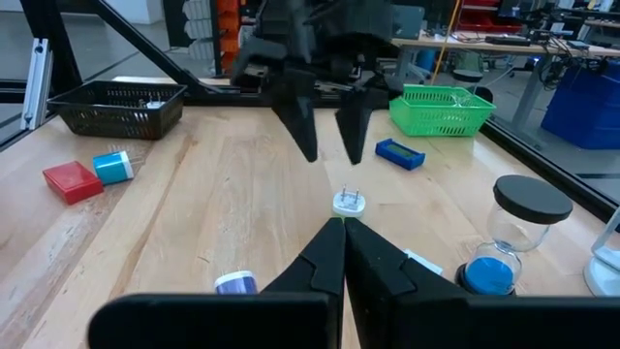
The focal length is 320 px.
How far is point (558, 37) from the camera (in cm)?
233.0
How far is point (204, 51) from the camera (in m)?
2.455
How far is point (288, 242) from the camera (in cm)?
29.9
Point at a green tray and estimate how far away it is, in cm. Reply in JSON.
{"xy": [436, 111], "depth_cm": 49.9}
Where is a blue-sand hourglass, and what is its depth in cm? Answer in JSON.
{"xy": [533, 205], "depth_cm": 20.3}
